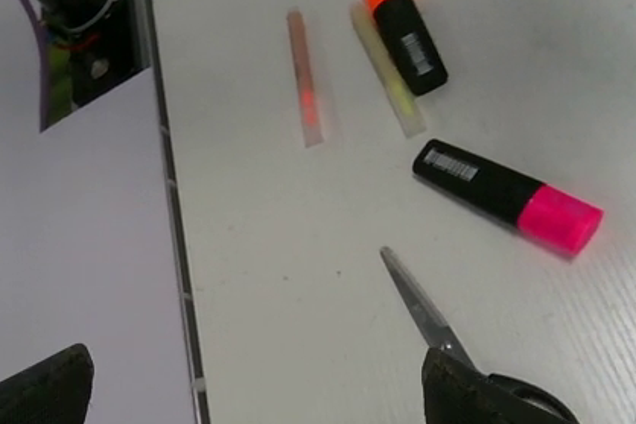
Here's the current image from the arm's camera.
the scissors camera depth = 0.320 m
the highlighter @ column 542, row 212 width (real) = 0.026 m
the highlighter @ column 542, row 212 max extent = 0.104 m
